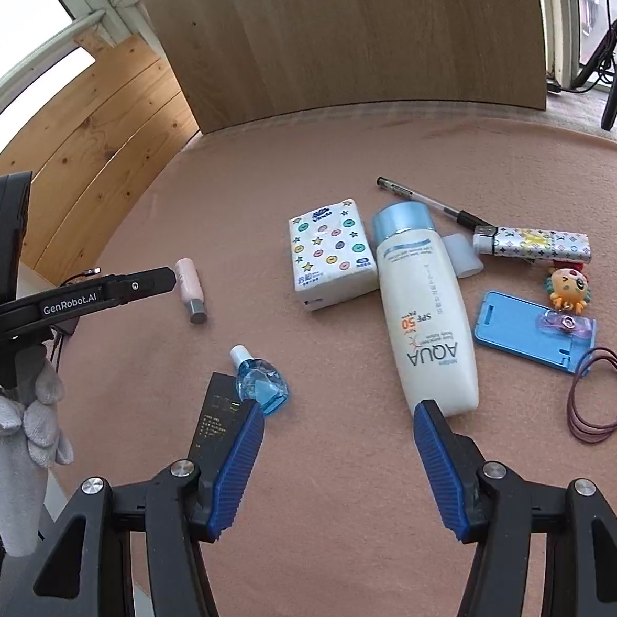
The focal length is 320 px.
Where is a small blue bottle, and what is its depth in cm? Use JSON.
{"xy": [260, 381], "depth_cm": 19.8}
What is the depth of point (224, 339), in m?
0.240
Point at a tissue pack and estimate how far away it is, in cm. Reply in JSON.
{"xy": [331, 252], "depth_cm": 20.7}
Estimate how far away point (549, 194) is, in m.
0.208
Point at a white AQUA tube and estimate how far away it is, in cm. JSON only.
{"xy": [421, 305], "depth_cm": 17.3}
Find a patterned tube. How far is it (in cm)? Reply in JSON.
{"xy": [532, 244], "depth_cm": 17.2}
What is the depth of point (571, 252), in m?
0.158
